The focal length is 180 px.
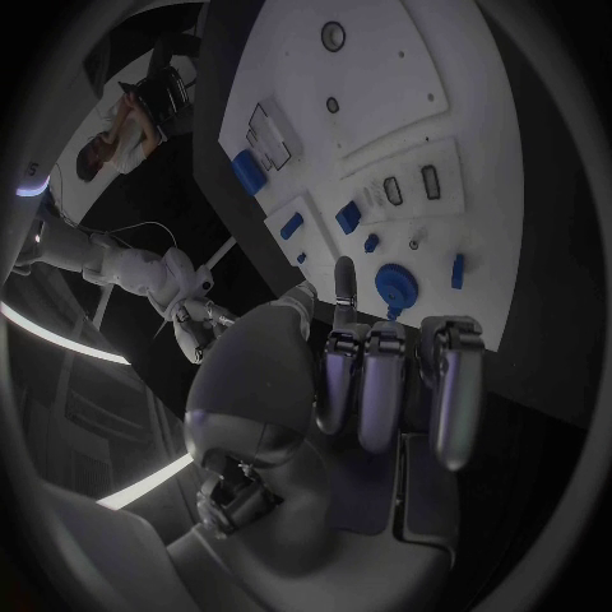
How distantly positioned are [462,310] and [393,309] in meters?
0.10

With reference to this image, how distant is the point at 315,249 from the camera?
29.0 cm

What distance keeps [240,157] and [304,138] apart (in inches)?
4.80

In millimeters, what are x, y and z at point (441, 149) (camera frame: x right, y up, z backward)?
(98, 93, -87)

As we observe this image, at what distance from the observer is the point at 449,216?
0.396 feet

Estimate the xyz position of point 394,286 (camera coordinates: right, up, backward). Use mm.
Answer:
(108, 21, -206)

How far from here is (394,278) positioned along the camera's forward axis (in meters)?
0.21

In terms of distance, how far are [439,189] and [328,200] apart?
0.455 feet

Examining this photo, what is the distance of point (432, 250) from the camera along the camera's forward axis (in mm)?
156

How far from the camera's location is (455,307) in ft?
0.55

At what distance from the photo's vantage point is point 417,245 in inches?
5.92

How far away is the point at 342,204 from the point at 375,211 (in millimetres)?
47

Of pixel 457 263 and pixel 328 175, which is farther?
pixel 328 175

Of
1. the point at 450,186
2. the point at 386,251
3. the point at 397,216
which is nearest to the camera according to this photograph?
the point at 450,186

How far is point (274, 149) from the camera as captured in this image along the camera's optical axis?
18.0 cm

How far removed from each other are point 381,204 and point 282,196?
17.3 cm

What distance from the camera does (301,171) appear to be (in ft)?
0.68

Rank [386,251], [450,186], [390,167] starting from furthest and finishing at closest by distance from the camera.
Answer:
[386,251] → [390,167] → [450,186]

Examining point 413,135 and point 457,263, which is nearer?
point 413,135

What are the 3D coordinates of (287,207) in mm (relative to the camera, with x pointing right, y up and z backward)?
(-34, 127, -261)

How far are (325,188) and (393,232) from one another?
94mm

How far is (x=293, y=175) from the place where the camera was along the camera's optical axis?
21.9cm
